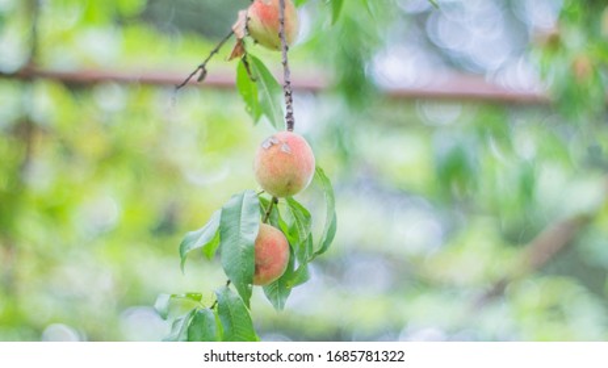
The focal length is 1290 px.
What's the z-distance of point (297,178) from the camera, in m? 1.044 m.
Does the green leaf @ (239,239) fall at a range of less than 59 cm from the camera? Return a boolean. False
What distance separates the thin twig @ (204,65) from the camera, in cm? 113.2 cm.
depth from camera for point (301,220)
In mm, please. 1076 mm.
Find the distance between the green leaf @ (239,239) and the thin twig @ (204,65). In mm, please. 190 mm.
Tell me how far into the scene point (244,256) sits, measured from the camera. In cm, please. 101.3 cm.
